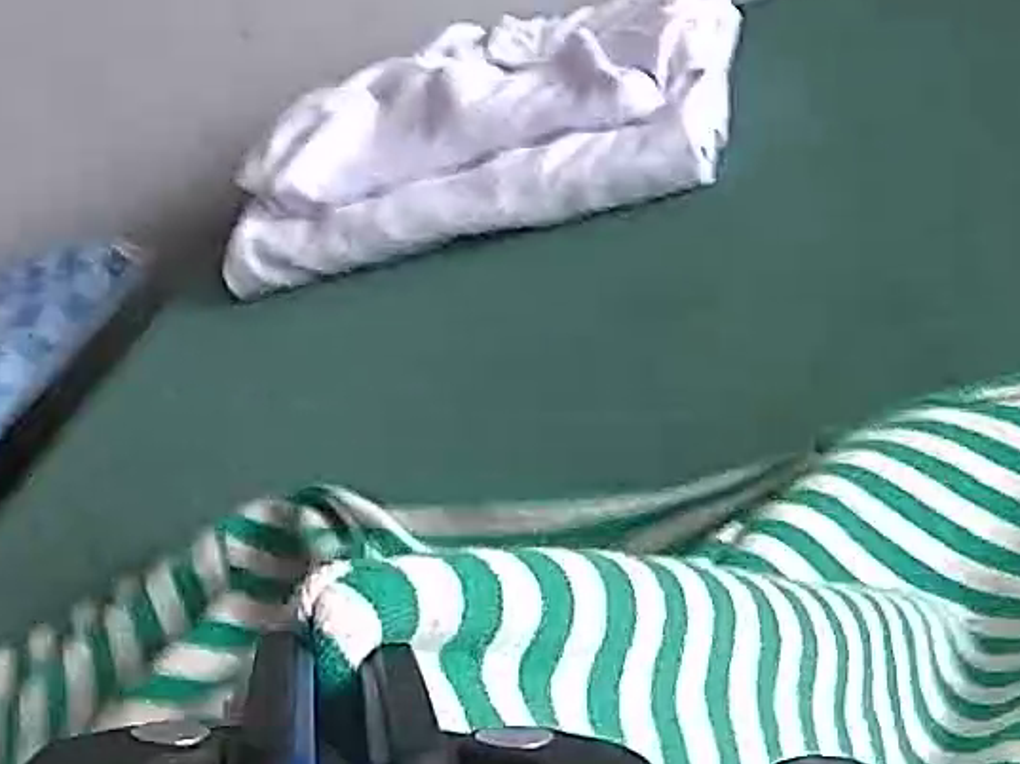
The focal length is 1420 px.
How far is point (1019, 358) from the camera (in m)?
0.390
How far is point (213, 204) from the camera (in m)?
0.950
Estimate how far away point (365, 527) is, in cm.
43.6
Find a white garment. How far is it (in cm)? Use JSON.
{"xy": [494, 126], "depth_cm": 63.8}
